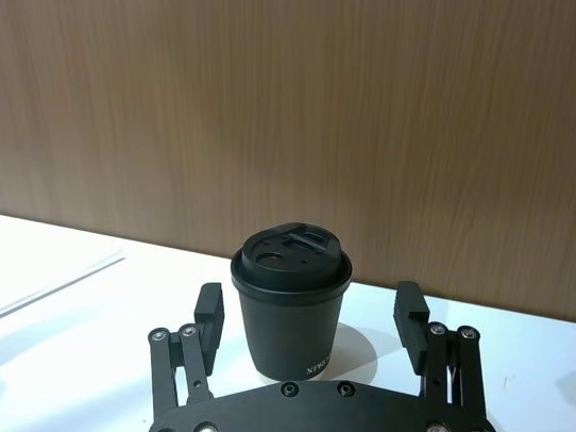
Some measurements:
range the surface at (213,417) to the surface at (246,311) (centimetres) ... 18.6
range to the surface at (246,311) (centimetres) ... 29.9
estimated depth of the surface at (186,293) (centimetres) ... 44.1
